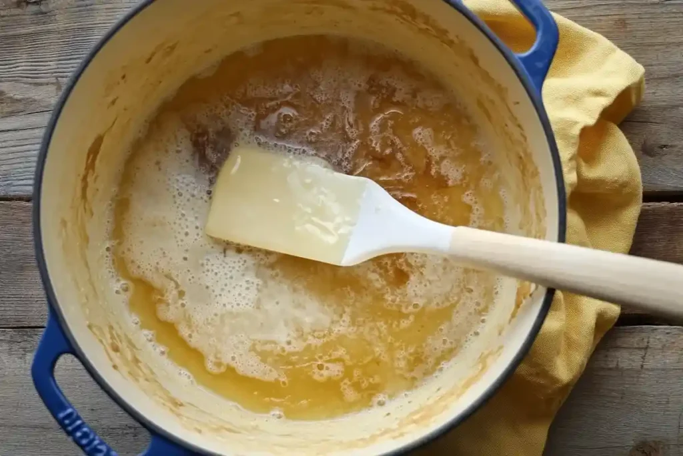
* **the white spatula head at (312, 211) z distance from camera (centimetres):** 41
